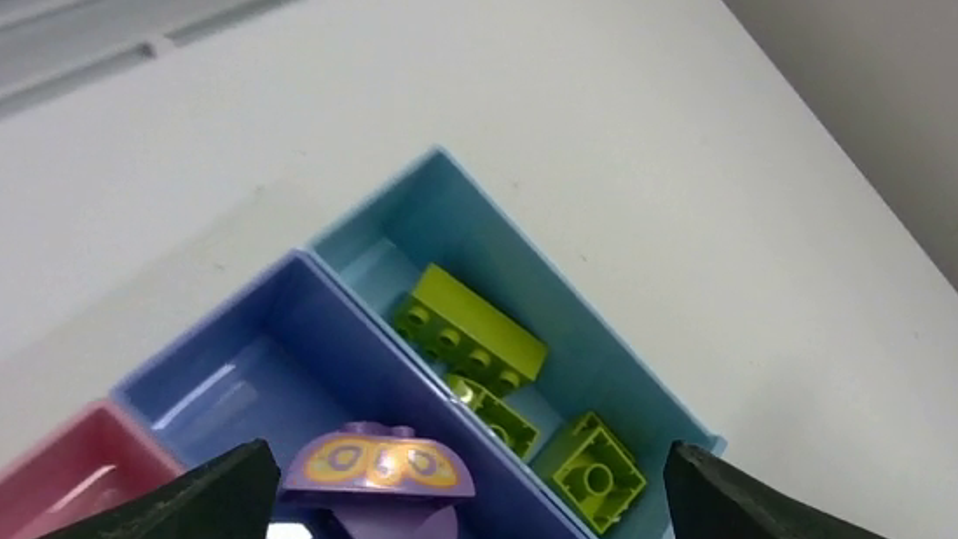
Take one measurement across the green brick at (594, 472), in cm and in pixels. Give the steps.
Physical size: about 4.6 cm
Opposite edges: (556, 435), (628, 506)
Apparent size = sqrt((628 - 556)^2 + (506 - 435)^2) = 101 px
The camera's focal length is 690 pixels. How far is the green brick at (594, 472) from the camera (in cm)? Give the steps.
Distance = focal length * physical size / apparent size = 690 * 4.6 / 101 = 31.4 cm
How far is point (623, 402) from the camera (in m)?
0.29
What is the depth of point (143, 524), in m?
0.10
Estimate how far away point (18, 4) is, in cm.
29.1
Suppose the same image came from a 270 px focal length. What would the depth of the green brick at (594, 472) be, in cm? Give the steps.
Distance = focal length * physical size / apparent size = 270 * 4.6 / 101 = 12.3 cm
